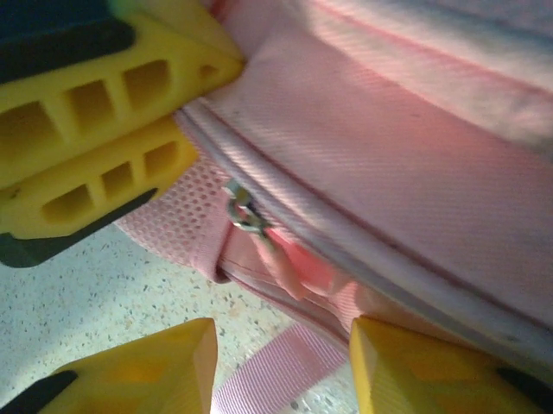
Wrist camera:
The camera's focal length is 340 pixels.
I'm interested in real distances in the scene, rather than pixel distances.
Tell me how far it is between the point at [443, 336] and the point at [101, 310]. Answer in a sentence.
My estimate is 20.2 centimetres.
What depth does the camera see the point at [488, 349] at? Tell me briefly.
Around 6.1 centimetres.
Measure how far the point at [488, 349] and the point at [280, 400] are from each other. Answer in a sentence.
I get 10.5 centimetres.
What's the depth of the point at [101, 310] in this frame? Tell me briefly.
20.9 centimetres or so.
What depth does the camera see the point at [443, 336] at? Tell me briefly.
7.3 centimetres from the camera.
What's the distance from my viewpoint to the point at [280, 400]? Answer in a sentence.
It's 14.2 centimetres away.
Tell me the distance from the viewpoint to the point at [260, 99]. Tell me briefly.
Roughly 7.4 centimetres.
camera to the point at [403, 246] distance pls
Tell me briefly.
Depth: 6.1 centimetres.
